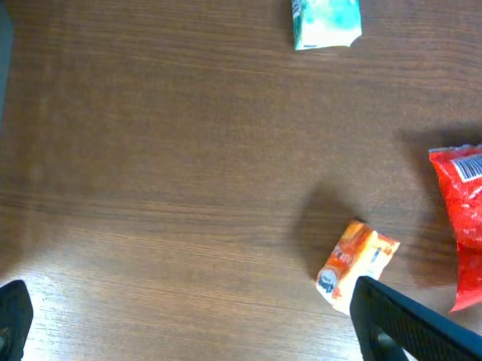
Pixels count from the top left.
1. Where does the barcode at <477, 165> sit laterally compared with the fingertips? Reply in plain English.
23.9 cm to the right, roughly.
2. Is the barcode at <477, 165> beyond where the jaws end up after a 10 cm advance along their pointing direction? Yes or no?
yes
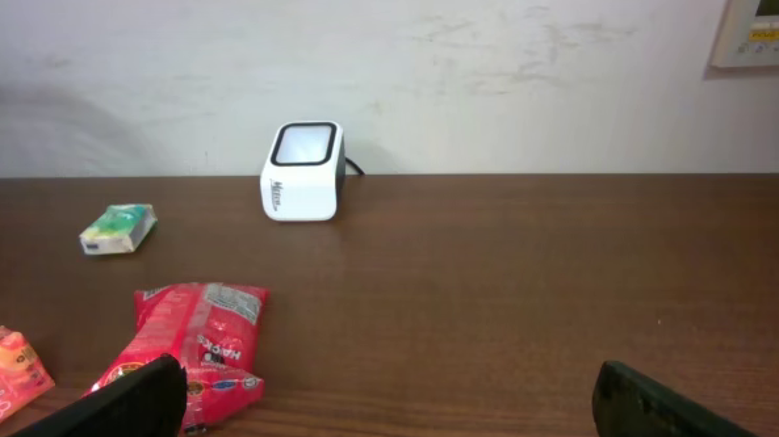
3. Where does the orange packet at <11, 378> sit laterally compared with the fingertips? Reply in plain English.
25.4 cm to the left, roughly.
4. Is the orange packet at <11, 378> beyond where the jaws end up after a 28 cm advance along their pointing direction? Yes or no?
no
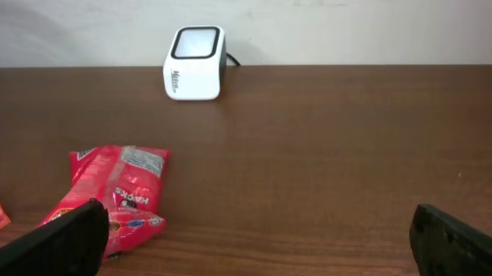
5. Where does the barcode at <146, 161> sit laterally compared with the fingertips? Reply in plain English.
11.9 cm to the left, roughly.
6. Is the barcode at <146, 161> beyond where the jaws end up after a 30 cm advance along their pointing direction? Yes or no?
no
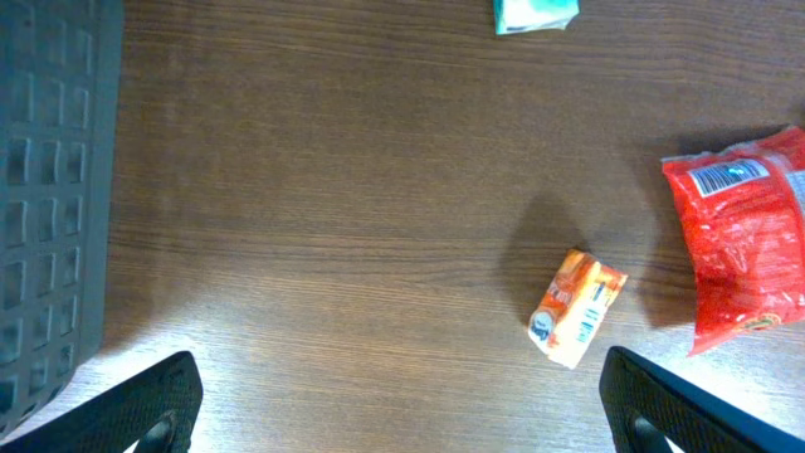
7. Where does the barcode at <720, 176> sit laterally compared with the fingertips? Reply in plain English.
21.7 cm to the right, roughly.
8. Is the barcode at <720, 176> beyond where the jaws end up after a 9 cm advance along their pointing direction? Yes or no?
yes
